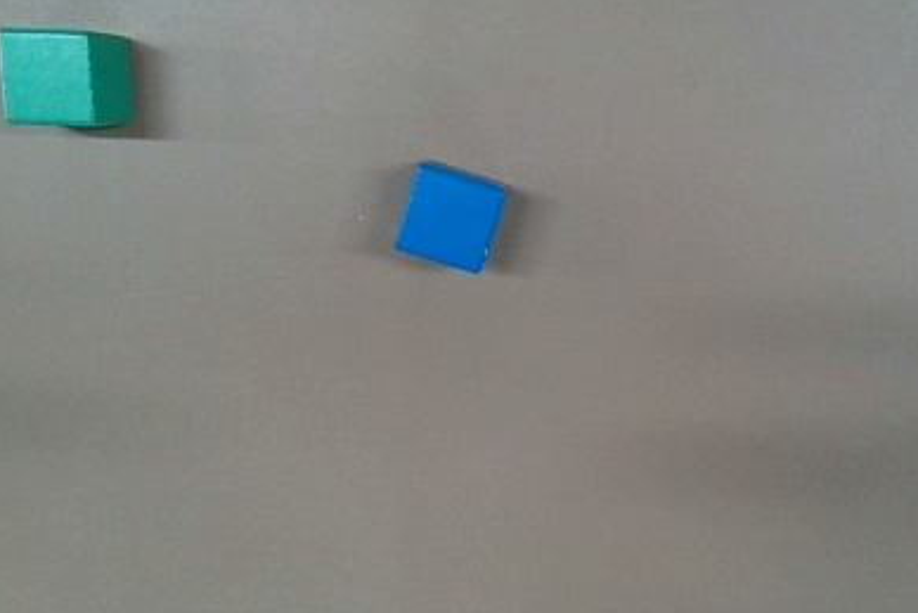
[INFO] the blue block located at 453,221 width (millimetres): 49
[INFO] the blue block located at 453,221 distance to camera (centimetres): 50.6
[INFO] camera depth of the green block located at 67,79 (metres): 0.480
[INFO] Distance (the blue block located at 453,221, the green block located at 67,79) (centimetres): 21.6
